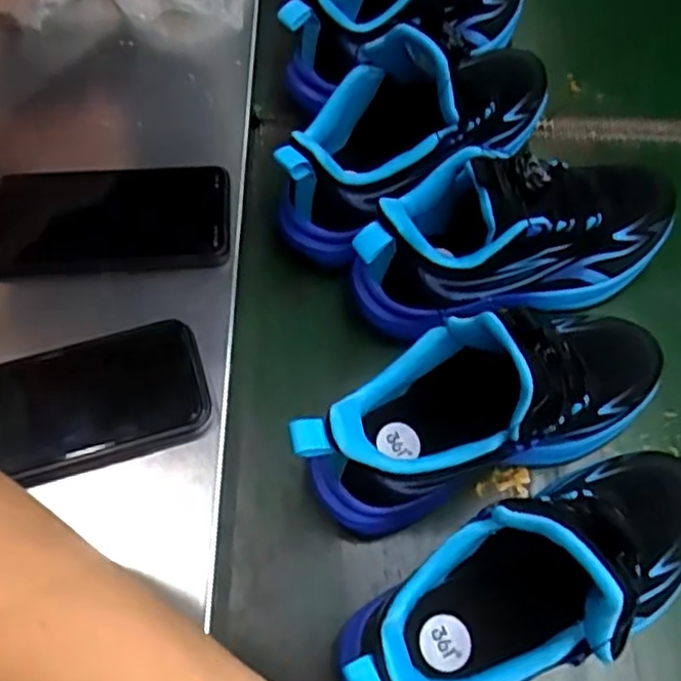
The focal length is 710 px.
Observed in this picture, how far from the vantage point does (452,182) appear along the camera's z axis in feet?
1.44

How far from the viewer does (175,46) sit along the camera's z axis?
24.00 inches

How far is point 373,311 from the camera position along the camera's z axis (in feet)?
1.55

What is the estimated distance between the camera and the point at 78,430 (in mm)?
419

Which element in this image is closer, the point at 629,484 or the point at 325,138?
the point at 629,484

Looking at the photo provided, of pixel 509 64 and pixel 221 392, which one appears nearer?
pixel 221 392

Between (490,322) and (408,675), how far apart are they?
161mm

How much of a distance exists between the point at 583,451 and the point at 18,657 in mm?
337

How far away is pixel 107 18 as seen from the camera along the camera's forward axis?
61.4cm

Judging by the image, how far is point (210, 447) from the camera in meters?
0.43

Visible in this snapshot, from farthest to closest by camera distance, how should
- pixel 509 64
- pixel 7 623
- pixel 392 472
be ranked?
pixel 509 64, pixel 392 472, pixel 7 623

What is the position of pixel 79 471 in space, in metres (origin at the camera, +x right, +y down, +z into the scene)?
(-0.155, 0.078, 0.417)

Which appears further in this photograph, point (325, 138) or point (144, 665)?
point (325, 138)

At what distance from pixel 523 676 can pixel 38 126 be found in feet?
1.70

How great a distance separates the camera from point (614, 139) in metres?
0.57

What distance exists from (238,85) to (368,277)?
8.65 inches

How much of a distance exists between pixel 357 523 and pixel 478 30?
0.40m

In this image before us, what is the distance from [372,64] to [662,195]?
0.21 meters

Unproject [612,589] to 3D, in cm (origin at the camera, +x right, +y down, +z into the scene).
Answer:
(10.8, 9.8, 28.1)

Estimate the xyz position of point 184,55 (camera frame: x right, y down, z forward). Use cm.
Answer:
(-13.5, -24.5, 60.7)

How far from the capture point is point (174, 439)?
426mm

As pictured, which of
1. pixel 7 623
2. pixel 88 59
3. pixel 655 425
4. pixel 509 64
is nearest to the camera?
pixel 7 623

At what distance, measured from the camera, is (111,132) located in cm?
56.4
